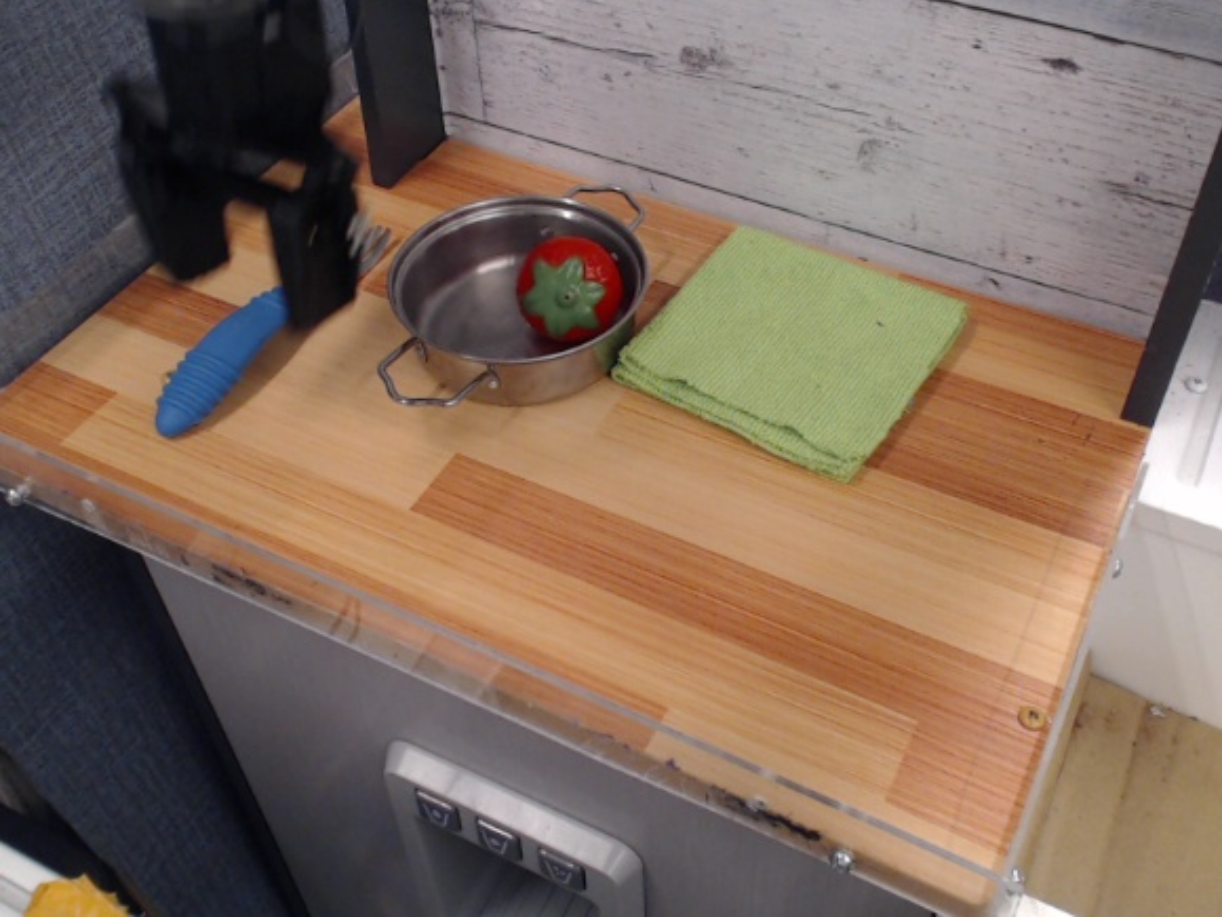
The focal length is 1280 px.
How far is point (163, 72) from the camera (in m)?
0.387
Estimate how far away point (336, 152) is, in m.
0.386
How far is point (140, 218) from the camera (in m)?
0.430
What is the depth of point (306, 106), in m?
0.410
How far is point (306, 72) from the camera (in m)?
0.405
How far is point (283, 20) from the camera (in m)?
0.389
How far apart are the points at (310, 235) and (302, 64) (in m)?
0.056
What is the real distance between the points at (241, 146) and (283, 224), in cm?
2.6
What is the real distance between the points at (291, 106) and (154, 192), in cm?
5.8
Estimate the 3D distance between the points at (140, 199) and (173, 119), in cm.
4.0
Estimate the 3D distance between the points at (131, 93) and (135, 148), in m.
0.017
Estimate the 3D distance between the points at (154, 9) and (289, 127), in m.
0.052
